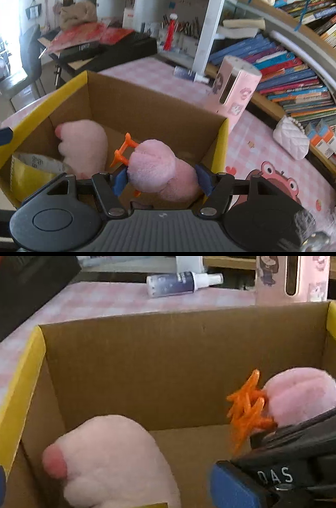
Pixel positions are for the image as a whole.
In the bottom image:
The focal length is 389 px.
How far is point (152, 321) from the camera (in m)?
0.288
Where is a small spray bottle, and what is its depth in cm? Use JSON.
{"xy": [181, 282], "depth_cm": 56.6}
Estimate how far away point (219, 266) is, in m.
0.595
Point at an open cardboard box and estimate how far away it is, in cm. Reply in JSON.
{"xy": [25, 389], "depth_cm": 24.7}
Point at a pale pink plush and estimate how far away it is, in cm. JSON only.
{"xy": [113, 467], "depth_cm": 23.4}
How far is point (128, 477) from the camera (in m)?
0.232
